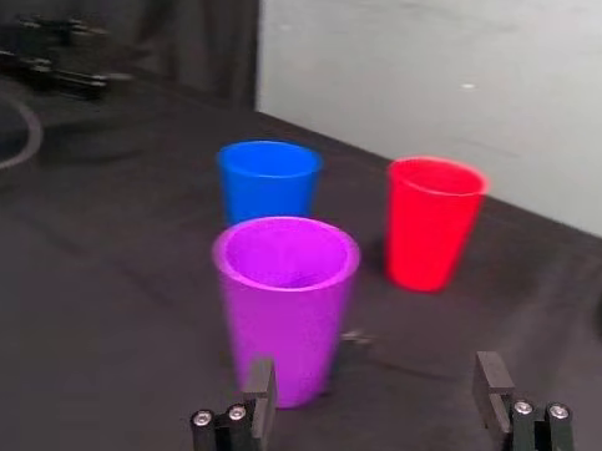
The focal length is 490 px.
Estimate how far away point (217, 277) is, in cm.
34.0
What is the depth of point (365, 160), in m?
0.566
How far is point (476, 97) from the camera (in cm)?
78.8
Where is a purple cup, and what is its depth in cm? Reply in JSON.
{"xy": [287, 305], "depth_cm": 20.5}
